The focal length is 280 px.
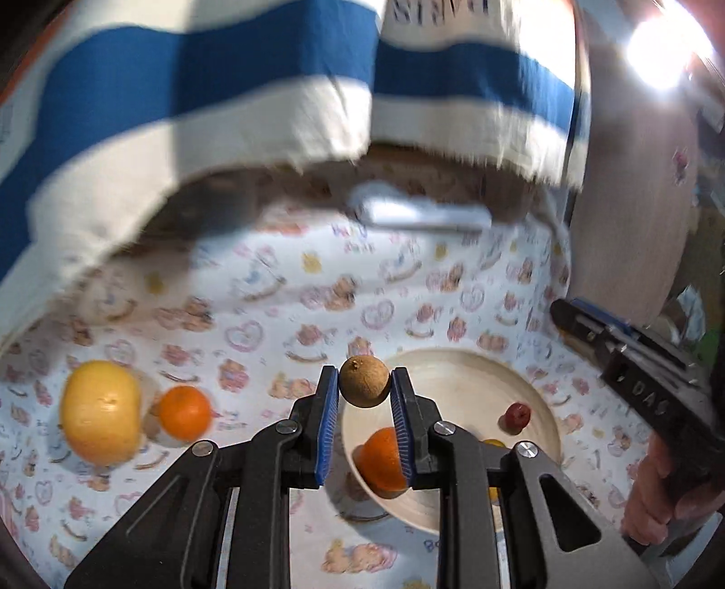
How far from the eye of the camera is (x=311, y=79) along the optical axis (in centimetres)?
11.0

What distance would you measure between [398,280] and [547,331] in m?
0.313

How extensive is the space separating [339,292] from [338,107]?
0.159 meters

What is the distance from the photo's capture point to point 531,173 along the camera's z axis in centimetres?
19.3

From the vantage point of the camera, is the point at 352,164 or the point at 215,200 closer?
the point at 215,200

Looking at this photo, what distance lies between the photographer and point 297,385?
0.849ft

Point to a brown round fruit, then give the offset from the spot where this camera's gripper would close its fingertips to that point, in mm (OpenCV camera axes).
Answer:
(364,382), offset (1, -2, -19)

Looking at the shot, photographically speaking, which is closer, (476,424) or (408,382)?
(408,382)

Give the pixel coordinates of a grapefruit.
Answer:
(101, 411)

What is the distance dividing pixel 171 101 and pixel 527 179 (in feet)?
1.226

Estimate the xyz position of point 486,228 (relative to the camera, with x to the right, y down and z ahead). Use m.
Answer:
(0.131, -0.077, 0.262)

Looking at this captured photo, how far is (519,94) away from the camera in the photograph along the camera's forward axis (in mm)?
152

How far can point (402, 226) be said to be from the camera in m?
0.241

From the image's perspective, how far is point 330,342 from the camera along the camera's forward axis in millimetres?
274

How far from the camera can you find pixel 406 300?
288 mm

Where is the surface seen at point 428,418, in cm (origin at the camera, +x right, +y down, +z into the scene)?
(2.3, 3.8, 8.5)

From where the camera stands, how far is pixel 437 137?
0.223 metres

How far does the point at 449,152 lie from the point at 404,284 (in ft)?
0.450

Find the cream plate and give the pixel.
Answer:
(539,408)
